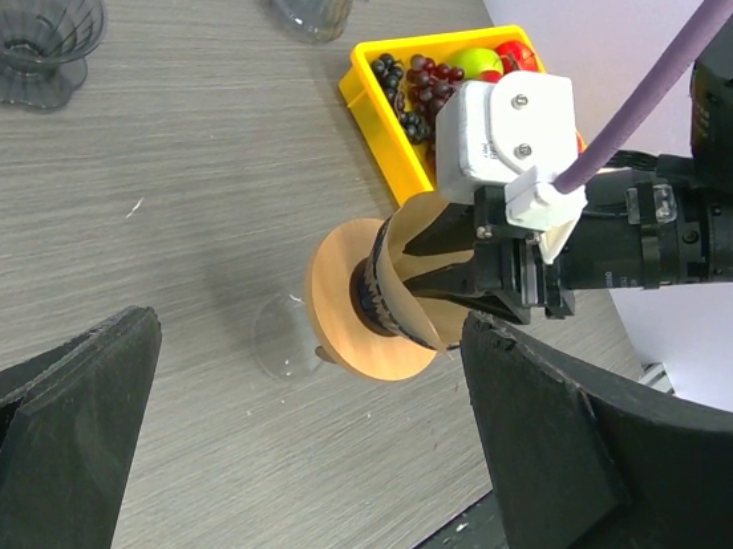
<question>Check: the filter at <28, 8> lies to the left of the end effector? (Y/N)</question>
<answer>Y</answer>
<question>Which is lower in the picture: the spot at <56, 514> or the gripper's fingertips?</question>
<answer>The spot at <56, 514> is lower in the picture.</answer>
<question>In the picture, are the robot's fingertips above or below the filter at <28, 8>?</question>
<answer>The robot's fingertips appear below the filter at <28, 8> in the picture.</answer>
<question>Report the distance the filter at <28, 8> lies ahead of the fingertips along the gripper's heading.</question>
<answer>33.7 centimetres more.</answer>
